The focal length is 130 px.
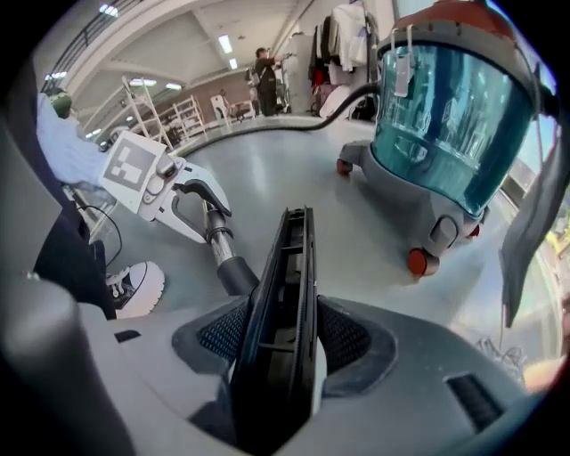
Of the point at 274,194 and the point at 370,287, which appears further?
the point at 274,194

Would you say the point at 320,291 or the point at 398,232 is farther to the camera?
the point at 398,232

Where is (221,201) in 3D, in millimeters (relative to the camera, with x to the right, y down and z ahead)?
(-109, -47, 214)

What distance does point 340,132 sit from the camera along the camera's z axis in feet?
2.39

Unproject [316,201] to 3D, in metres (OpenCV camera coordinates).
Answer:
(0.074, -0.065, 0.309)

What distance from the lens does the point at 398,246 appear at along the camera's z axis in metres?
0.21

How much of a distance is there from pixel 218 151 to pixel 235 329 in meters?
0.95

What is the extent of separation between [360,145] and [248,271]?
0.35 meters

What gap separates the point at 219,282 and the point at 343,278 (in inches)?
8.19

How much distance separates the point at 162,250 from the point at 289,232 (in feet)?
1.15

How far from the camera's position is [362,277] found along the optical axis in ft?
0.61

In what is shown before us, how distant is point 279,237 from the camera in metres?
0.14

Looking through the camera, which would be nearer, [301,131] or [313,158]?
[313,158]

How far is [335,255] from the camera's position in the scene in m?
0.22

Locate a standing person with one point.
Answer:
[265,70]

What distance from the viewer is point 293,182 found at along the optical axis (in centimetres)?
37.5

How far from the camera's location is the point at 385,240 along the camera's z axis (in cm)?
22.0

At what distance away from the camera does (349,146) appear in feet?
0.95
